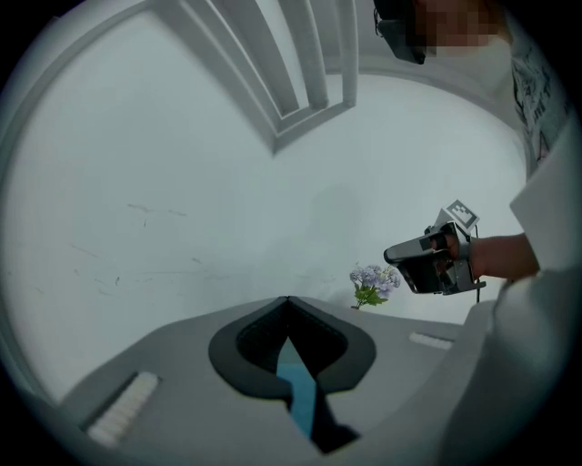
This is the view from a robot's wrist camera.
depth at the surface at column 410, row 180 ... 58.3 centimeters
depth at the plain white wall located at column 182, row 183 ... 33.2 centimeters
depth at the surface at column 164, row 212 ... 29.1 centimeters
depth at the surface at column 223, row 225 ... 51.9 centimeters
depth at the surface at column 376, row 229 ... 61.4 centimeters
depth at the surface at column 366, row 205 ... 64.5 centimeters
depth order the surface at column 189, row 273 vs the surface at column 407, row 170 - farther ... the surface at column 407, row 170
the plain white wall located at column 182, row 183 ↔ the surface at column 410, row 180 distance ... 101.7 centimeters
